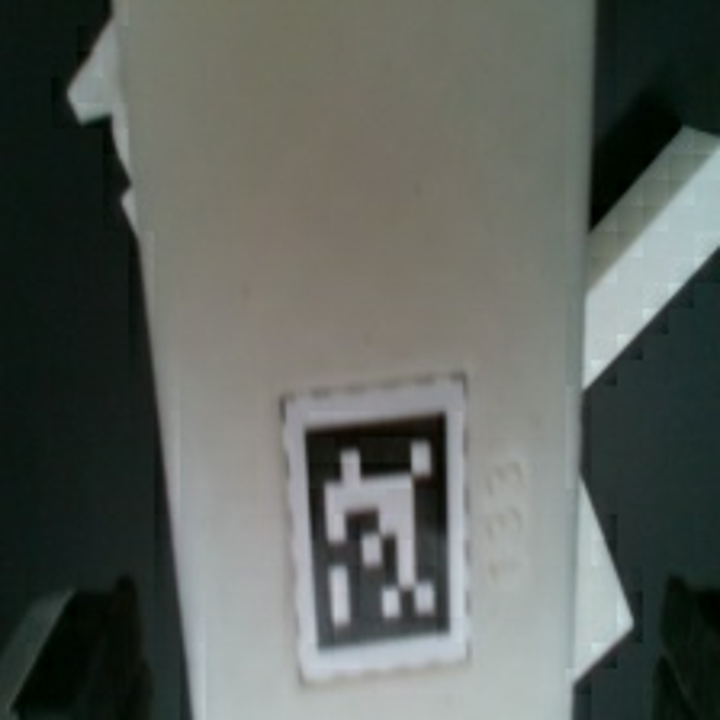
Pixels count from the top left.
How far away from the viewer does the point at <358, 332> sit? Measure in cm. approximately 6.7 cm
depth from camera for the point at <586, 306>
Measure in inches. approximately 8.2 in
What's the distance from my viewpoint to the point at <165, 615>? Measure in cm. approximately 27.3 cm
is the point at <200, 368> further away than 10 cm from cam nope
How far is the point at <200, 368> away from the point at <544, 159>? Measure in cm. approximately 4.7 cm
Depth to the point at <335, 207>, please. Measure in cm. approximately 6.5 cm
